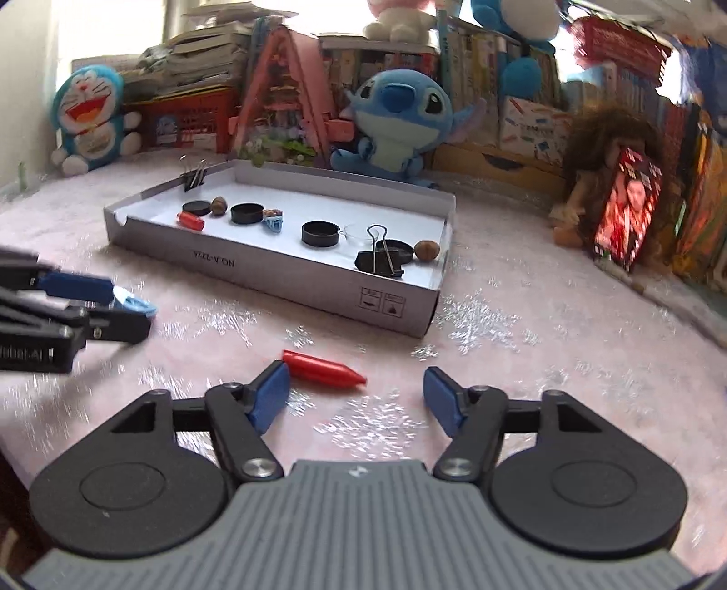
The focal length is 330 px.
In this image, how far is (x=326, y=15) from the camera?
607 millimetres

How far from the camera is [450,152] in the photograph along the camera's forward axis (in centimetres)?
51.4

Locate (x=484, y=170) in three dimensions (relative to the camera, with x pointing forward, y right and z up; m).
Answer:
(0.507, 0.205, 0.194)

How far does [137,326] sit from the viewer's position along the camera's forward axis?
0.160m

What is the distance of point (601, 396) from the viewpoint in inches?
6.52

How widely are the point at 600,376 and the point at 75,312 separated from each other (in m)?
0.307

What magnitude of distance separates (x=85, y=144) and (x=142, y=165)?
17.8 cm

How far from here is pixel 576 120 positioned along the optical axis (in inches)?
14.50

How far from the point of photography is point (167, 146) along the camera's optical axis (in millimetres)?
618

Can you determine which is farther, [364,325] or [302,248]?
[302,248]

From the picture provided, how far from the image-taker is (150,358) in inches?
6.22

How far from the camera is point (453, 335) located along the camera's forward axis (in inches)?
8.26

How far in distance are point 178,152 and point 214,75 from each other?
17.1 cm

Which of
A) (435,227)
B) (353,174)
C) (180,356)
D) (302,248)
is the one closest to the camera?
(180,356)

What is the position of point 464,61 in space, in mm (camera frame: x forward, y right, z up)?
(487, 188, 407)

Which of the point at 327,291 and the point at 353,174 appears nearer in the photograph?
the point at 327,291

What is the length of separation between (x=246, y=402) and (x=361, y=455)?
6.4 cm

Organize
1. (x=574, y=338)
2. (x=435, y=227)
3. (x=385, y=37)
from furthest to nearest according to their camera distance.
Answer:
(x=385, y=37) > (x=435, y=227) > (x=574, y=338)

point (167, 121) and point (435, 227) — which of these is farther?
point (167, 121)

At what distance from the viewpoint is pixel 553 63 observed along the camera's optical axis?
17.04 inches

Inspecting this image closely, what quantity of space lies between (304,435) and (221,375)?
5.5 cm

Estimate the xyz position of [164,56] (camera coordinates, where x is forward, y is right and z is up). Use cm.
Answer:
(54.1, -44.7, 53.1)

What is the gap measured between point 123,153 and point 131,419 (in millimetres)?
754
